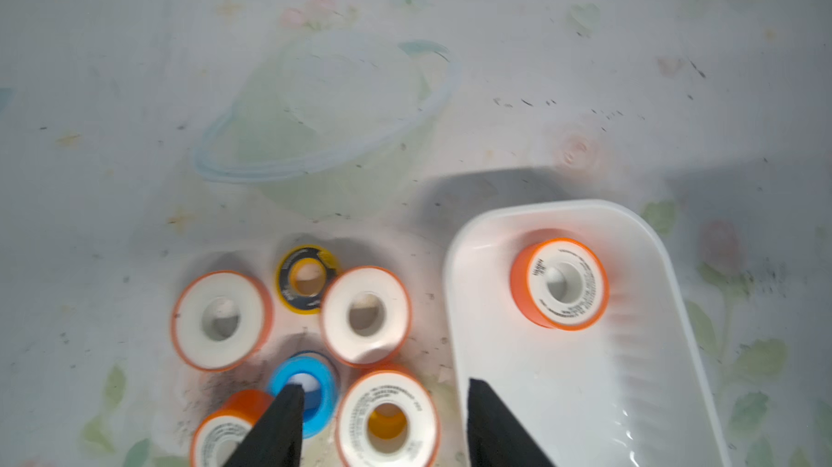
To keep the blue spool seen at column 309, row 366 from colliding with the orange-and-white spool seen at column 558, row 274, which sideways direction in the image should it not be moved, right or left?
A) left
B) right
B
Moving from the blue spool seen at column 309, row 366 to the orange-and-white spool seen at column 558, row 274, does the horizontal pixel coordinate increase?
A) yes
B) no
A
